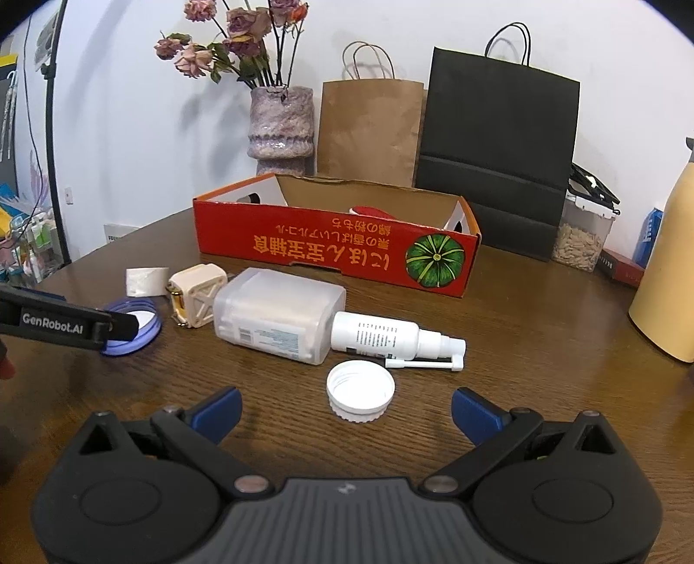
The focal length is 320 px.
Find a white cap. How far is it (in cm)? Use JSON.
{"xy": [360, 391], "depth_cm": 18.4}
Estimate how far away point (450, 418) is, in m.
0.189
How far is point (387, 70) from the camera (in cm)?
49.7
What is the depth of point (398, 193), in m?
0.494
